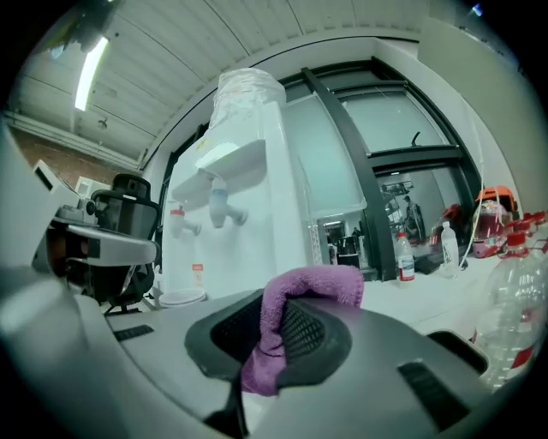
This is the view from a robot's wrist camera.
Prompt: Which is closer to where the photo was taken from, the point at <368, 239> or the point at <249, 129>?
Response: Of the point at <368, 239> and the point at <249, 129>, the lower depth value goes to the point at <249, 129>.

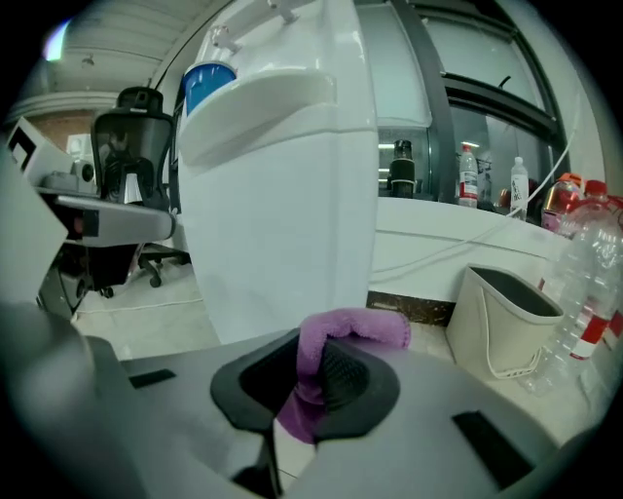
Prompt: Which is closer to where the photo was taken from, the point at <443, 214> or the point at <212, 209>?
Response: Of the point at <443, 214> and the point at <212, 209>, the lower depth value goes to the point at <212, 209>.

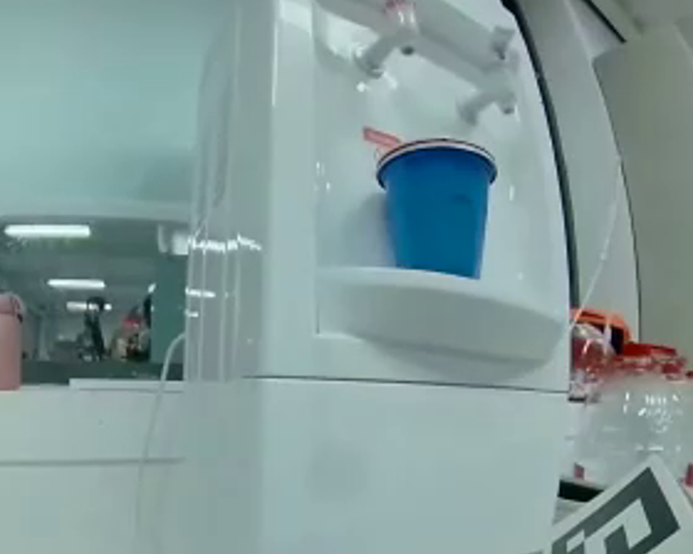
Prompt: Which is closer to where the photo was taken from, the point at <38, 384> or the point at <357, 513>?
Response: Of the point at <38, 384> and the point at <357, 513>, the lower depth value goes to the point at <357, 513>.

